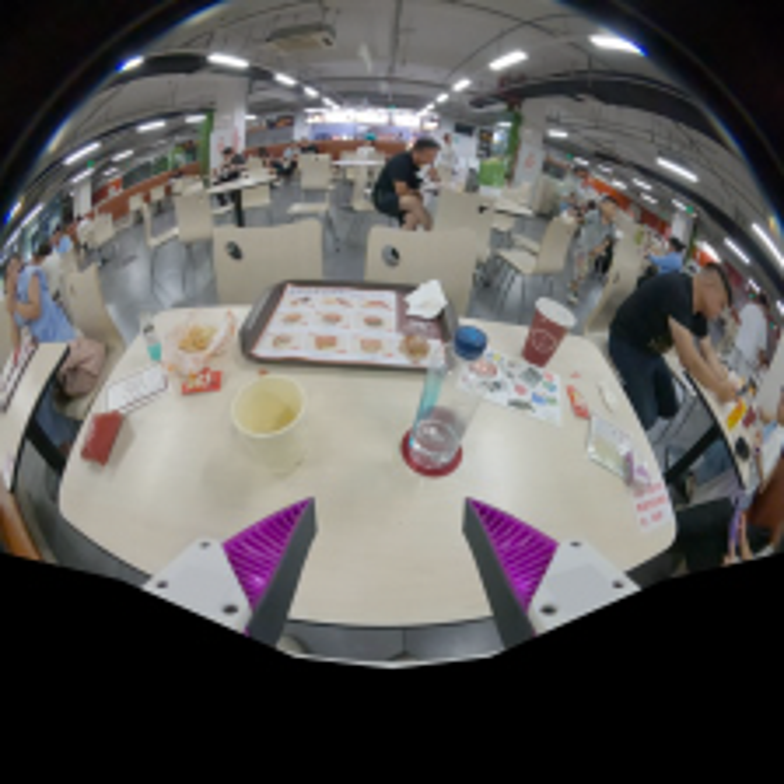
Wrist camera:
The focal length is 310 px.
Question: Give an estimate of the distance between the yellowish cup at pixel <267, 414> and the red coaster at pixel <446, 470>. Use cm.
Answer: 25.5

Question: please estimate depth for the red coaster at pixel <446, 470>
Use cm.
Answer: 41.1

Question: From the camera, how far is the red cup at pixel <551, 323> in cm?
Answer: 51.6

